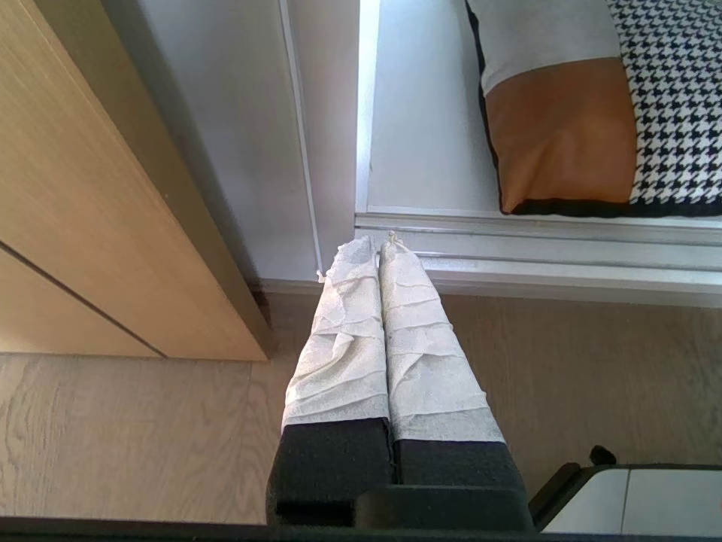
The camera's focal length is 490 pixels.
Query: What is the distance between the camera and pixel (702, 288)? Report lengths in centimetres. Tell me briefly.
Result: The camera sees pixel (702, 288) at a depth of 74.7 centimetres.
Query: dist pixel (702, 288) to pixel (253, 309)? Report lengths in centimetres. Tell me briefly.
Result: Between pixel (702, 288) and pixel (253, 309), the distance is 64.5 centimetres.
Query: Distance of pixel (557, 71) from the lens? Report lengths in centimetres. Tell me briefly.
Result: From the lens, pixel (557, 71) is about 71.2 centimetres away.
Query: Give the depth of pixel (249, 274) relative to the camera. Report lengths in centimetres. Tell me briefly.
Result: The camera sees pixel (249, 274) at a depth of 68.3 centimetres.
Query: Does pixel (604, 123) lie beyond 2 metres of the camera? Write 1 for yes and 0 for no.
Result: 0
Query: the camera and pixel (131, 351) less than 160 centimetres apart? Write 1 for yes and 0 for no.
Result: 1
